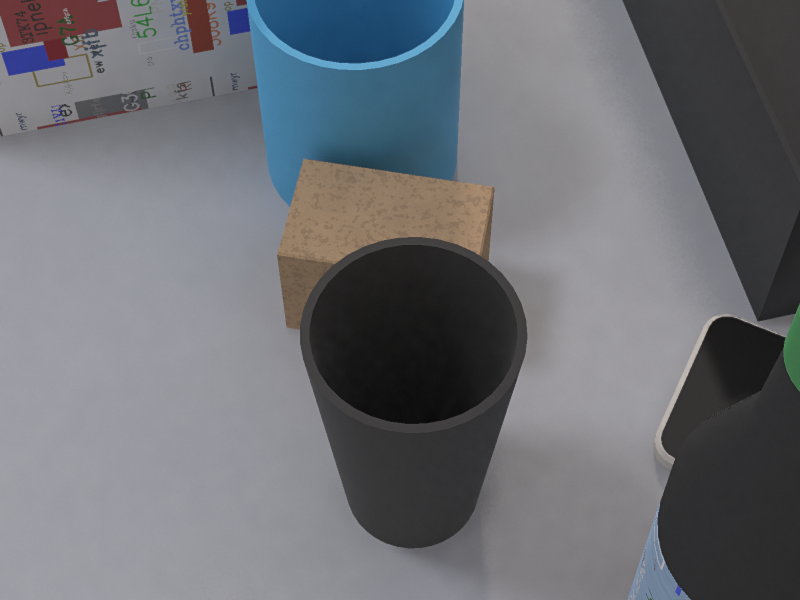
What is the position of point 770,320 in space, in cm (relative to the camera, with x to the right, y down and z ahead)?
(14.6, 0.8, 60.5)

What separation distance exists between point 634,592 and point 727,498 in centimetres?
9.8

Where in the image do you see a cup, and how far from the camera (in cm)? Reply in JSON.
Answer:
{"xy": [413, 367], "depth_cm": 54.3}

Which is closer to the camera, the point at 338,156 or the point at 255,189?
the point at 338,156

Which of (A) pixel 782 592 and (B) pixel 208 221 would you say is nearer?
(A) pixel 782 592

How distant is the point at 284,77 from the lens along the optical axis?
559mm

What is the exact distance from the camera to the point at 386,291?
0.506 m

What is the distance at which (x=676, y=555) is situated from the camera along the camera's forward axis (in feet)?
1.370

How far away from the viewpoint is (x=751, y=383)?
1.905ft

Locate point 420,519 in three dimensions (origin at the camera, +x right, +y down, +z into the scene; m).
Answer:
(0.007, 0.075, 0.526)

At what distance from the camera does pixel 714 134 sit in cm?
61.0

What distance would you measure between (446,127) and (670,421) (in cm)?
14.2

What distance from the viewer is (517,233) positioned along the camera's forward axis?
62.7 cm

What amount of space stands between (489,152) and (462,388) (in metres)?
0.144

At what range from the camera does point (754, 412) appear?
37.7 centimetres

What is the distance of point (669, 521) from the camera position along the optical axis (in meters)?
0.417

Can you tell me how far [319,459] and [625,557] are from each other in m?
0.118

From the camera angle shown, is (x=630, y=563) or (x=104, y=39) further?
(x=104, y=39)
